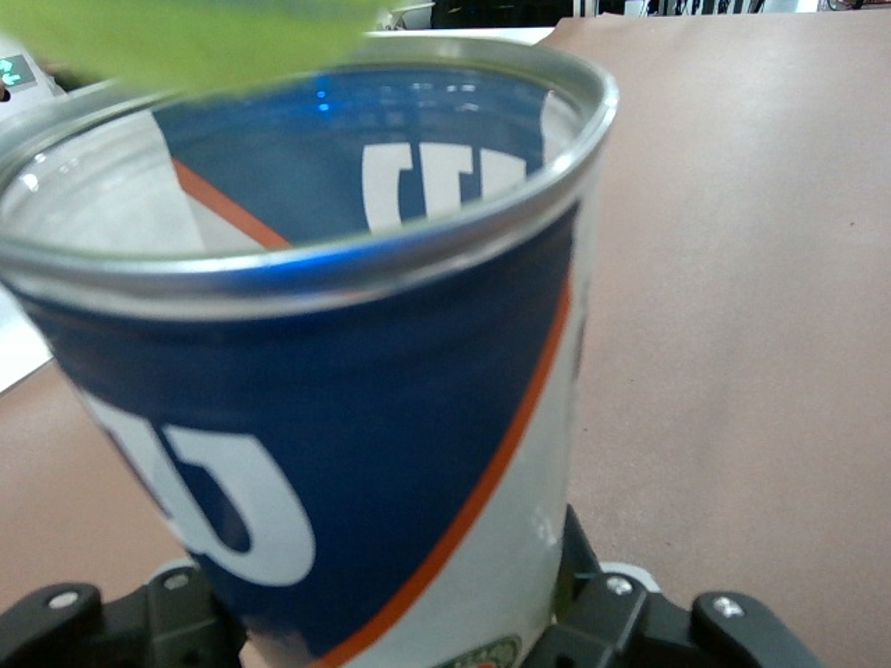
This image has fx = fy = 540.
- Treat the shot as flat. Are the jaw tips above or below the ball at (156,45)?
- Below.
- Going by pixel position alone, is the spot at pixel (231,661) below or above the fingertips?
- Below.
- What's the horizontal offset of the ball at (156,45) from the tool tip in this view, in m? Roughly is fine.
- 0.05 metres to the left.
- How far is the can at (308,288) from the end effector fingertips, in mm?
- 124 millimetres.
